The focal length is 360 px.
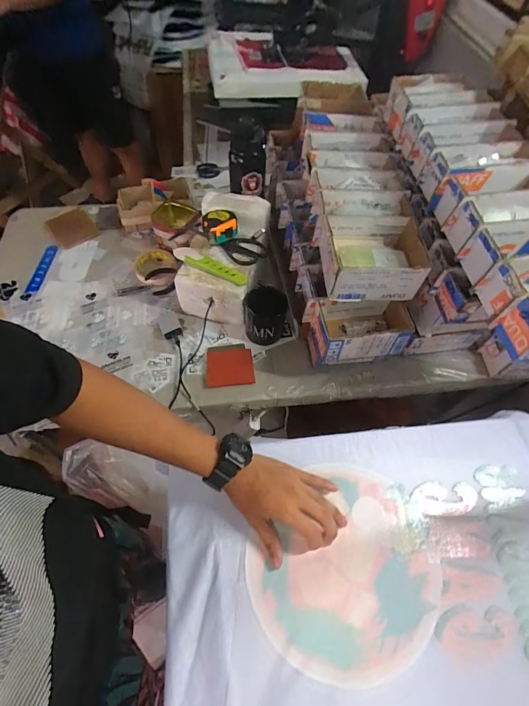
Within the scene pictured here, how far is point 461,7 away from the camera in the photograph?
103.2cm

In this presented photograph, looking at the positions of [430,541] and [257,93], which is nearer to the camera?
[430,541]

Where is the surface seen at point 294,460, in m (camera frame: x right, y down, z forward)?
(0.042, 0.150, 0.500)

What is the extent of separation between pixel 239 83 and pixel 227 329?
783 mm

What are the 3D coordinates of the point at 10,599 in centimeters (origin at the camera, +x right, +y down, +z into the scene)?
(-19.5, 18.9, 27.5)

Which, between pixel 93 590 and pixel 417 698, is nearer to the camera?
pixel 417 698

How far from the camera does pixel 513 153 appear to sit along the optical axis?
61.9cm

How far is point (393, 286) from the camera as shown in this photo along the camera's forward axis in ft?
1.96

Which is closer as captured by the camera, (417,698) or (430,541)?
(417,698)

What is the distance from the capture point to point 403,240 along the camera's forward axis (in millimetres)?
670

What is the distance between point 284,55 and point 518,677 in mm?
1524

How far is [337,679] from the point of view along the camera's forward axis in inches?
15.10

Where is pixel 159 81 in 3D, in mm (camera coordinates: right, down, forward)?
(-478, -1236, 1631)

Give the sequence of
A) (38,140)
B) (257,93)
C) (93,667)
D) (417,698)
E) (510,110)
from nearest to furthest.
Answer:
(417,698), (93,667), (510,110), (257,93), (38,140)

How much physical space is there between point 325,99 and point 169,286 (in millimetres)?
592

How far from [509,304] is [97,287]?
793 mm

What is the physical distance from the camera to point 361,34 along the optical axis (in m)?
1.38

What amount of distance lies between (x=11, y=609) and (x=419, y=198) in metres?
0.78

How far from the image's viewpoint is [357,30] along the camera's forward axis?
1.34 metres

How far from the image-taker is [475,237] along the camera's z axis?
52.1cm

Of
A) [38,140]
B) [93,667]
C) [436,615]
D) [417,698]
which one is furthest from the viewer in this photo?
[38,140]

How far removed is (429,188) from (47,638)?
806 mm

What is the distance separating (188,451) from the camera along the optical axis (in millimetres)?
411
